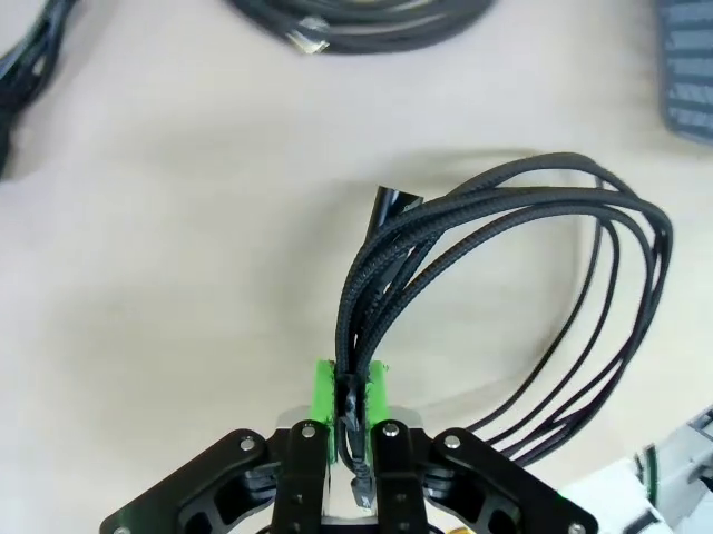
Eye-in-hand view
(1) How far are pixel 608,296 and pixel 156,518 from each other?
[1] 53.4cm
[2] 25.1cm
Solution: 2
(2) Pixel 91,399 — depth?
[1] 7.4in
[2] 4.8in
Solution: 1
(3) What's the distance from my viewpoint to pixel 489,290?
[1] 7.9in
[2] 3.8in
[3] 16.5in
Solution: 1
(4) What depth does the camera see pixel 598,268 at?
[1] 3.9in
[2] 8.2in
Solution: 2
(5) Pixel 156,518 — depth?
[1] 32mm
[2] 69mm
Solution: 2
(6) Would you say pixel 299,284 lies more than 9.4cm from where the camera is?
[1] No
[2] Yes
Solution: 2
